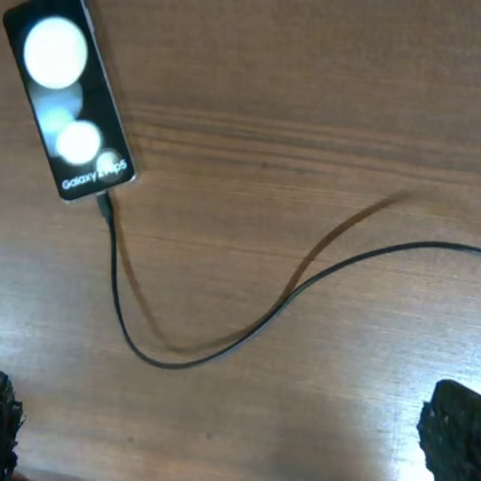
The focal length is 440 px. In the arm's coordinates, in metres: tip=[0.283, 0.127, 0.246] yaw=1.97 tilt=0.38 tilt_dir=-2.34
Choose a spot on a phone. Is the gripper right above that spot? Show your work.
Phone: at (48, 24)
Where the gripper would land: (276, 258)
Gap right in the picture ≈ -0.186 m
Gap up in the picture ≈ 0.187 m
Picture right, in the arm's axes = (cos(yaw), sin(yaw)) = (cos(1.97), sin(1.97)) = (-0.389, 0.921)
Picture up, in the arm's axes = (-sin(yaw), cos(yaw)) = (-0.921, -0.389)
Move = gap right × picture right + gap up × picture up = -0.186 × (-0.389, 0.921) + 0.187 × (-0.921, -0.389) = (-0.100, -0.244) m
Target = tip + move = (0.283, 0.127) + (-0.100, -0.244) = (0.183, -0.117) m
Distance to move = √((-0.100)² + (-0.244)²) = 0.264 m
Lined up (within 0.02 m)? 0.264 ≥ 0.02, so no
